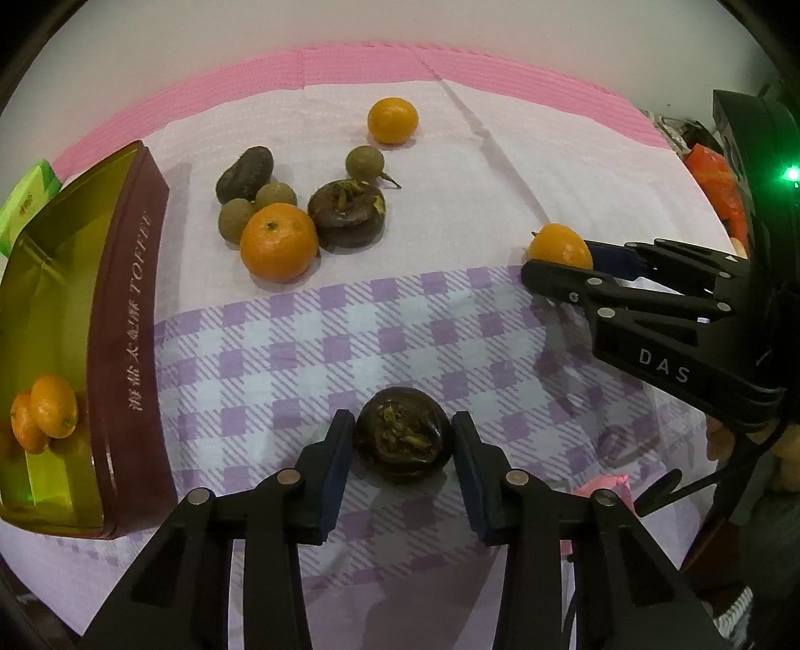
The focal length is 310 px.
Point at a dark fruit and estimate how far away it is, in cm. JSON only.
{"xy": [404, 432], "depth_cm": 10.6}
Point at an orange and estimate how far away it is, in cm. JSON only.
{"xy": [279, 244], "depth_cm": 12.5}
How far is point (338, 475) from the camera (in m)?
0.086
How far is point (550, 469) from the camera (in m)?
0.124
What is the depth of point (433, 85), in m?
0.238
